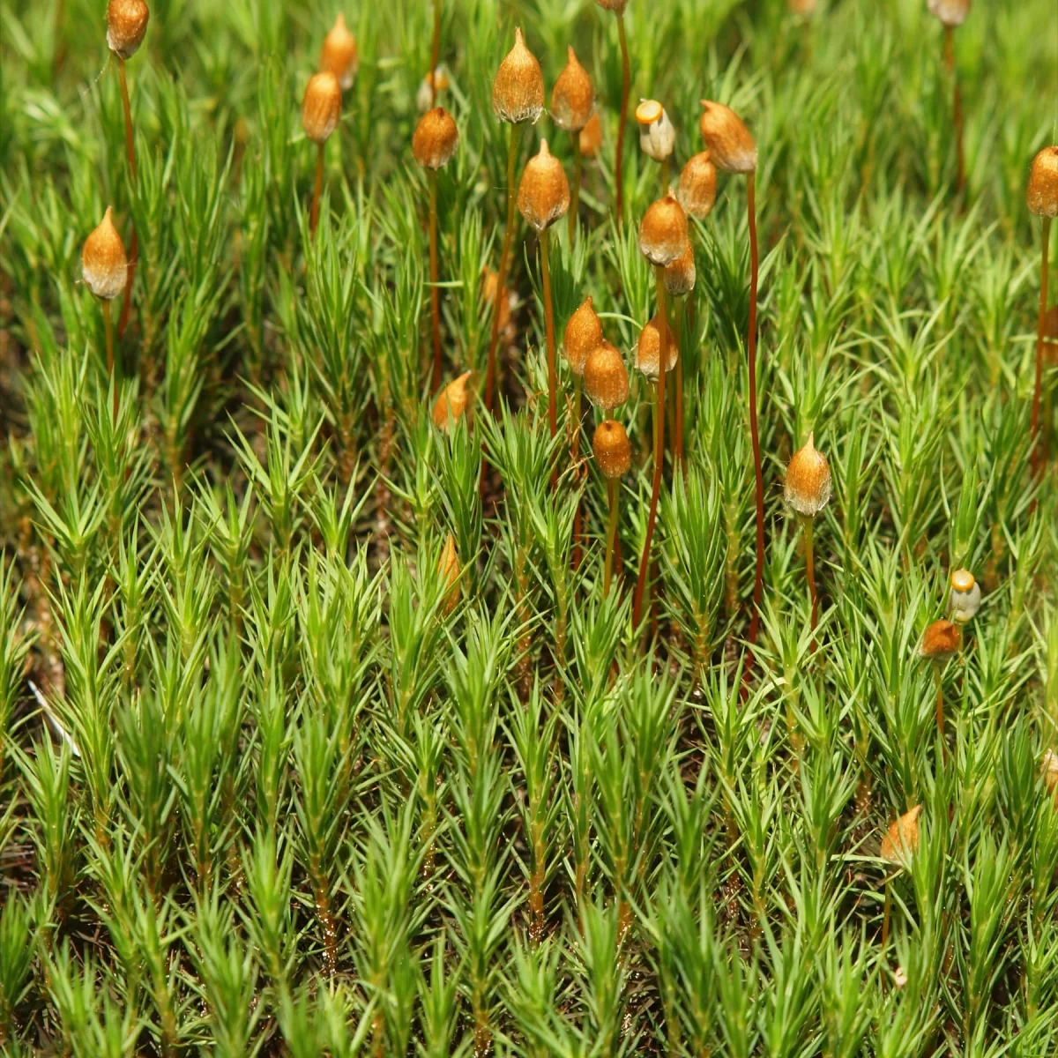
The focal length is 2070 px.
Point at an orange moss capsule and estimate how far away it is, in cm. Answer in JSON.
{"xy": [518, 85], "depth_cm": 17.9}
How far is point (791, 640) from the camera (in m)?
0.18
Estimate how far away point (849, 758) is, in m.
0.18
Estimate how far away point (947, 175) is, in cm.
22.2
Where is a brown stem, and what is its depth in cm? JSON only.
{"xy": [752, 397], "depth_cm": 17.8}
